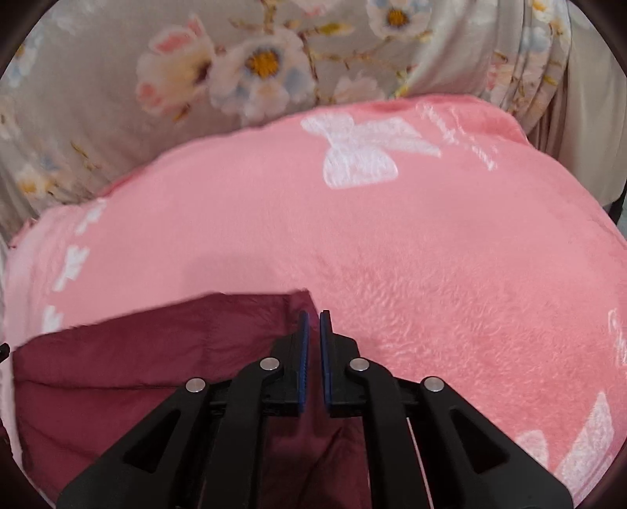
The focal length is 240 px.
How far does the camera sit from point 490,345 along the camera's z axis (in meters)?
0.14

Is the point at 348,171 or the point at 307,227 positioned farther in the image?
the point at 348,171

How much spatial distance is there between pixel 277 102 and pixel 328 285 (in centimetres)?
43.3

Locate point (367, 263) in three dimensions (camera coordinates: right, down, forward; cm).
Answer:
(5.0, 0.9, 22.1)

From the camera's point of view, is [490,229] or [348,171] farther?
[348,171]

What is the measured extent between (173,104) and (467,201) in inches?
21.19

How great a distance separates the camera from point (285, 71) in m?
0.38

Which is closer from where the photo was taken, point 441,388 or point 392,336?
point 441,388

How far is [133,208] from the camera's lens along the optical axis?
0.36 m

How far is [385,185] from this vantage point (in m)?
0.29

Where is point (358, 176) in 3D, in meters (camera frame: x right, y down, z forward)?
(0.062, -0.104, 0.310)

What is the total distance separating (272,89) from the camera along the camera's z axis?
41.0 cm

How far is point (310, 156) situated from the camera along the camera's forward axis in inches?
14.12

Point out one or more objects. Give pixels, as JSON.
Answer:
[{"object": "floral cloth", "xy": [118, 117]}]

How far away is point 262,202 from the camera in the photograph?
0.989 feet

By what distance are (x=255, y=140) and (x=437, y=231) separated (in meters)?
0.37

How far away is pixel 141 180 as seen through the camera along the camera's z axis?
40.3 centimetres

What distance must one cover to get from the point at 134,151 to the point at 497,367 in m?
0.70
